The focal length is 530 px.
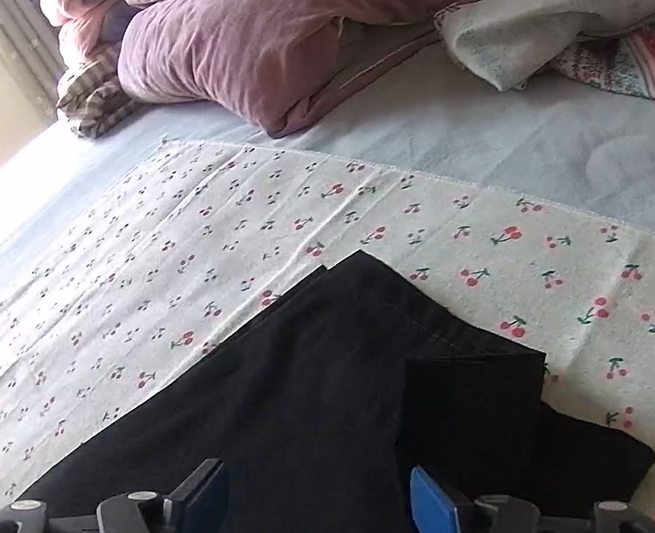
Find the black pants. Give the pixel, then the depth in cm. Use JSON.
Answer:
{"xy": [308, 406], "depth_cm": 25.0}

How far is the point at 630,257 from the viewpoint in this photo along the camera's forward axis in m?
0.242

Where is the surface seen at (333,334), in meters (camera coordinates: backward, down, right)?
(-0.278, 0.035, 0.003)

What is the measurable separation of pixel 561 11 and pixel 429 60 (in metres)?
0.188

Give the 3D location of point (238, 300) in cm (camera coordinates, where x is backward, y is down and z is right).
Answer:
(-35.0, 2.2, -5.8)

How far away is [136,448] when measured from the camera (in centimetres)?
24.6

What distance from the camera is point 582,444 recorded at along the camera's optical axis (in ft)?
0.533

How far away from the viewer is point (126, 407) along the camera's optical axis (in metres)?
0.314

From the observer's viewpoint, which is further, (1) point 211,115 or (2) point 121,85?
(2) point 121,85

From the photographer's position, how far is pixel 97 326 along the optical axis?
1.319ft

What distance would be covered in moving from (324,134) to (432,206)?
179mm

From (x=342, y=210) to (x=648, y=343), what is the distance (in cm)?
22.8

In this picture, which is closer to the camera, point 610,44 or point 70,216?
point 610,44

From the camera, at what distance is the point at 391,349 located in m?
0.256

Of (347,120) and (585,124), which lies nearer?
(585,124)

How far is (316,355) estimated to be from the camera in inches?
10.69

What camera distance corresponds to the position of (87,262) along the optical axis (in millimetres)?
513

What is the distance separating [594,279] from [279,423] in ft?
0.561
